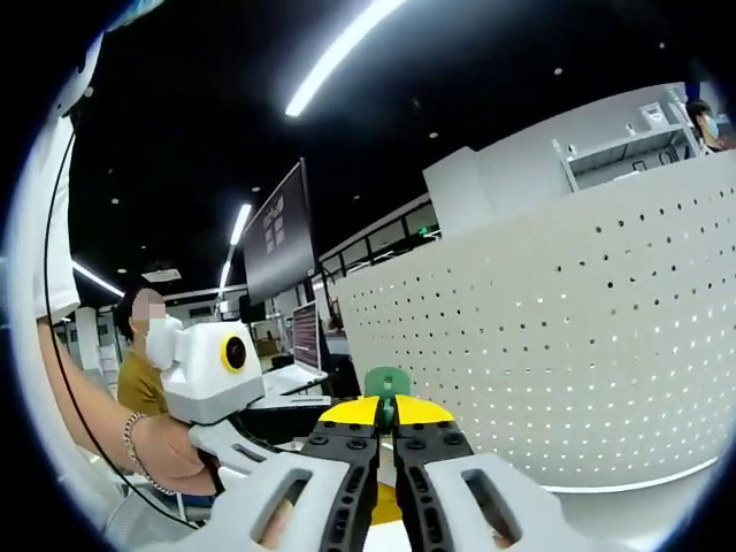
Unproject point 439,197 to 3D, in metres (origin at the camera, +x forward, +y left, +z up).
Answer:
(2.815, -0.712, 1.060)

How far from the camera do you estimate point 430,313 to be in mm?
317

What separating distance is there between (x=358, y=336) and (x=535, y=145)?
285.0cm

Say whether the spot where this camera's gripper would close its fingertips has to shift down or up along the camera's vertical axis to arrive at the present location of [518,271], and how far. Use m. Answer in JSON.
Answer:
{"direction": "up", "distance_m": 0.067}

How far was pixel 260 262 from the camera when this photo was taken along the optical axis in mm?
866

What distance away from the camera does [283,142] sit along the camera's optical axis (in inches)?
79.01

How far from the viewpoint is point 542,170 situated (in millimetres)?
2010

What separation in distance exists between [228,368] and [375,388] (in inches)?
3.80

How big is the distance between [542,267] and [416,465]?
0.221 metres

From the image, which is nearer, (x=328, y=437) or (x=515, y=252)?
(x=328, y=437)

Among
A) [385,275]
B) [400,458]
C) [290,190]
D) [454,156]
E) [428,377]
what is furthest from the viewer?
[454,156]

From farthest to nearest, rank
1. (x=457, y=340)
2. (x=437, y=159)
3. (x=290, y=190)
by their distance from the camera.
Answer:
1. (x=437, y=159)
2. (x=290, y=190)
3. (x=457, y=340)

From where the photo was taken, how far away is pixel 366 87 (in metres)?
1.596

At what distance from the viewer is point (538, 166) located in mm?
2025

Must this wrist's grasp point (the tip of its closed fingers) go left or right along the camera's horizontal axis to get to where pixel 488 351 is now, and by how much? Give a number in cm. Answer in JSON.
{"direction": "right", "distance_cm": 11.3}

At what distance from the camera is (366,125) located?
2.099 meters

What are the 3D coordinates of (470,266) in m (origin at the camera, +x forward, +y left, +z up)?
(0.265, -0.101, 0.019)

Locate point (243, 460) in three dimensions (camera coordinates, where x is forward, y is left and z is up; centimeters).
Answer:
(8.5, 7.2, -9.2)

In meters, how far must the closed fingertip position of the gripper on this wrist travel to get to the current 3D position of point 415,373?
0.241

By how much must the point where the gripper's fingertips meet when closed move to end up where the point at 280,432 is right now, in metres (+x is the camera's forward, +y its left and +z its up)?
(0.021, 0.090, -0.060)

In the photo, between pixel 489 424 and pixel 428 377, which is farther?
pixel 428 377

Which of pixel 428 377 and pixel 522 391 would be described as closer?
pixel 522 391

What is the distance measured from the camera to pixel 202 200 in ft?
7.781

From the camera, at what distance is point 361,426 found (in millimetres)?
76

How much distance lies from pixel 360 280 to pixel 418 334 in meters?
0.144

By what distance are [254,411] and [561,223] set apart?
30.6cm

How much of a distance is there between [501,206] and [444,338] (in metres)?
2.673
